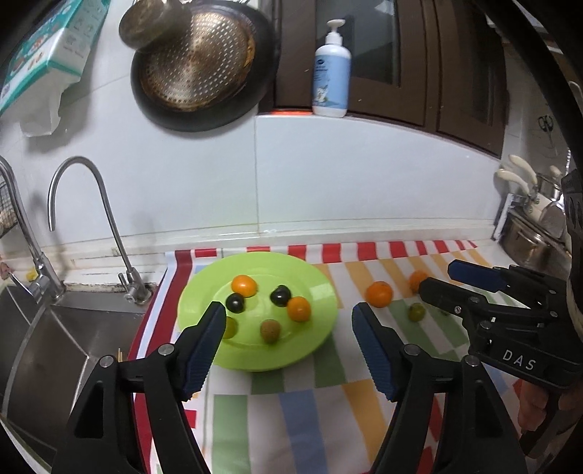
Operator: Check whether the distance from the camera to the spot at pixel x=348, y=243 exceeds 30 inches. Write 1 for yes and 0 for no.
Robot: 0
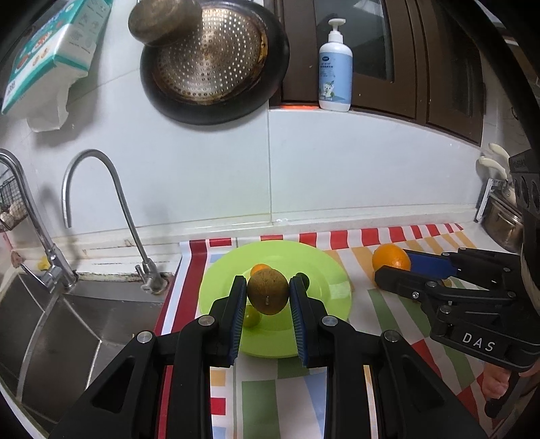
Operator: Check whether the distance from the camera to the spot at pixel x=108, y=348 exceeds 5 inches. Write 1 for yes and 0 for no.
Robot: 1
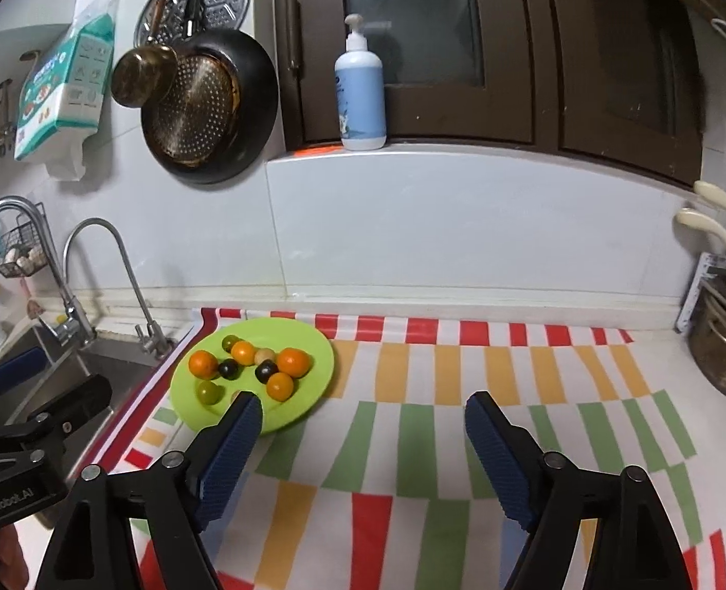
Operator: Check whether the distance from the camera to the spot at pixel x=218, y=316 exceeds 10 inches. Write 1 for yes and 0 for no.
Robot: 1
